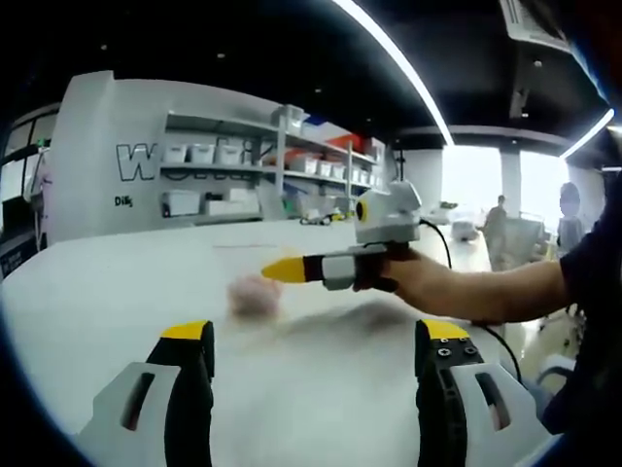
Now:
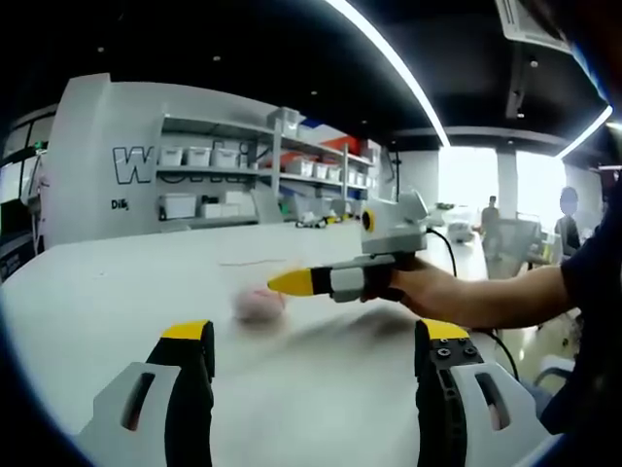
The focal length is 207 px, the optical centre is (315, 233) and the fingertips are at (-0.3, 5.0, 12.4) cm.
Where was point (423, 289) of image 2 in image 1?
[415, 279]
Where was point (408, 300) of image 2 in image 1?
[401, 290]
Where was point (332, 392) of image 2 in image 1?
[327, 382]
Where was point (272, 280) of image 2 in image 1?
[265, 268]
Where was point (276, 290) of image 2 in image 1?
[270, 277]
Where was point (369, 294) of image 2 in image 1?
[362, 283]
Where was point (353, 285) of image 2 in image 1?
[344, 273]
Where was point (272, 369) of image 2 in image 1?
[268, 357]
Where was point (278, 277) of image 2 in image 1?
[271, 265]
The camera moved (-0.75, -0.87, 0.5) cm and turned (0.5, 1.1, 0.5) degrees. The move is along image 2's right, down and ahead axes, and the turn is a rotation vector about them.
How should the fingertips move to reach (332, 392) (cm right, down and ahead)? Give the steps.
In image 1: (327, 382)
Lens distortion: too large to triangulate
Depth ≈ 14.1 cm
Right of the camera ≈ 1.5 cm
Down from the camera ≈ 13.8 cm
Offset = (right, down, depth) - fingertips = (1.5, 13.8, 14.1) - (-0.3, 5.0, 12.4) = (1.8, 8.8, 1.7) cm
Would the fingertips close on that exact spot? no
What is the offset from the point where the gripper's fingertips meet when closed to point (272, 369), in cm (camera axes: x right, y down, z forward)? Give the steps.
In image 1: (268, 357)
Lens distortion: too large to triangulate
Depth ≈ 16.7 cm
Right of the camera ≈ -4.2 cm
Down from the camera ≈ 13.2 cm
Offset = (right, down, depth) - fingertips = (-4.2, 13.2, 16.7) - (-0.3, 5.0, 12.4) = (-3.9, 8.2, 4.3) cm
Would the fingertips close on that exact spot? no
